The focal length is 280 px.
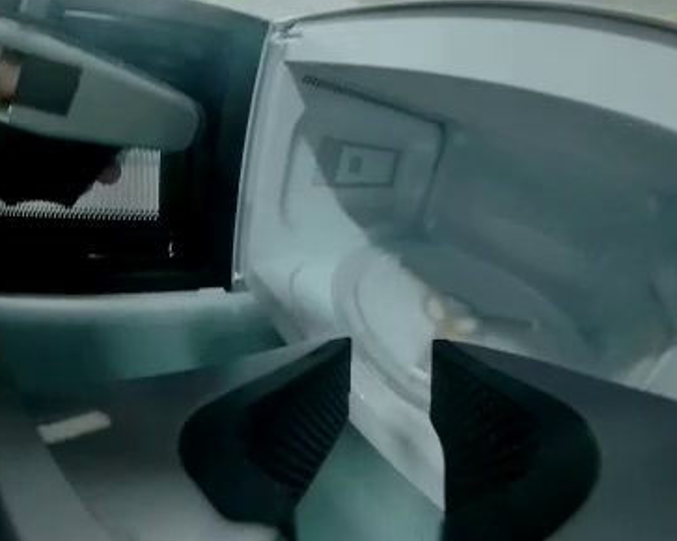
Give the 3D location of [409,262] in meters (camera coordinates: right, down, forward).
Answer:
(0.083, -0.008, 0.331)

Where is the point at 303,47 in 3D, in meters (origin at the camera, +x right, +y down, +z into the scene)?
(-0.029, -0.144, 0.152)

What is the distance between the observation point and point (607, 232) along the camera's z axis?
22.7cm

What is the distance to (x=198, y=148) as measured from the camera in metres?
0.196

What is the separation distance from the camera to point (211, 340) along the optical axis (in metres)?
0.245

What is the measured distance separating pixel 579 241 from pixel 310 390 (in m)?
0.334

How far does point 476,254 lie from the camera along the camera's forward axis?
0.364 m

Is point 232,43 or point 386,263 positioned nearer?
point 232,43

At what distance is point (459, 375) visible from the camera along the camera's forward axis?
85mm

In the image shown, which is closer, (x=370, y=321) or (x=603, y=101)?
(x=603, y=101)

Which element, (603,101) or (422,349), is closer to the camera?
(603,101)

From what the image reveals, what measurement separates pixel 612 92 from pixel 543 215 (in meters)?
0.283

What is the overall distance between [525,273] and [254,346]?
0.323 meters

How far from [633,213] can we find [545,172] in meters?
0.110

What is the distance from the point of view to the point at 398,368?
7.73 inches

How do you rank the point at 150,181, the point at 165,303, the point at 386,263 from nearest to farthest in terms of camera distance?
the point at 150,181 → the point at 165,303 → the point at 386,263

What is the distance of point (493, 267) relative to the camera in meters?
0.350

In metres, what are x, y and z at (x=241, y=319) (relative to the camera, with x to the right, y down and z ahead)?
(-0.089, 0.047, 0.267)

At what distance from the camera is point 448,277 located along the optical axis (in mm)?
315

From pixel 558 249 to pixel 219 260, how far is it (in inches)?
14.58

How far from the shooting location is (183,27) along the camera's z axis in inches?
5.40

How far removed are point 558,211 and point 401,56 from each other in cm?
28.2

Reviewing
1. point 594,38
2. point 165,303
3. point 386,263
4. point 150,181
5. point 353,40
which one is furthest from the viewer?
point 386,263
